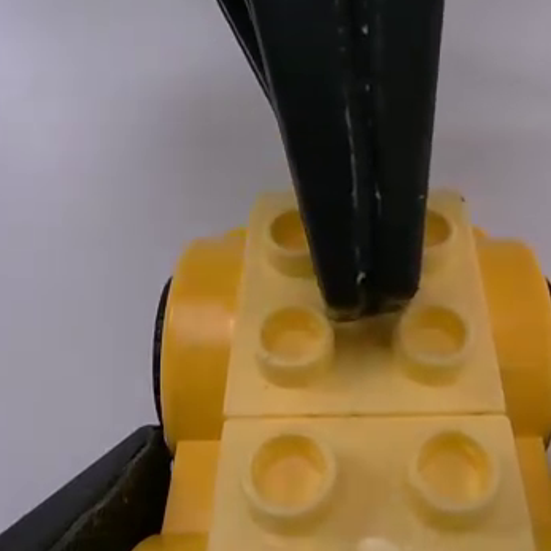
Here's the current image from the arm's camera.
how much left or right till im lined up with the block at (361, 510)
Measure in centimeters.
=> left by 0.1 centimeters
